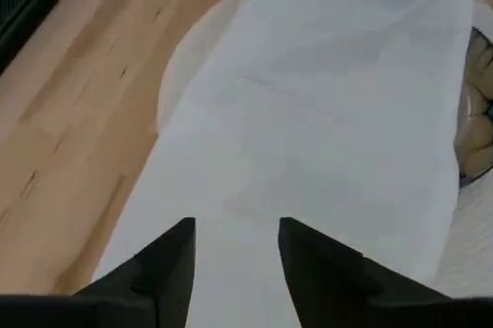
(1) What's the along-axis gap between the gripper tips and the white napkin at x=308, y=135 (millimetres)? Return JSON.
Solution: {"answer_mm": 180}
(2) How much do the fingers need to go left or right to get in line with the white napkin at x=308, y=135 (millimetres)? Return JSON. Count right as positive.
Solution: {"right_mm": 77}
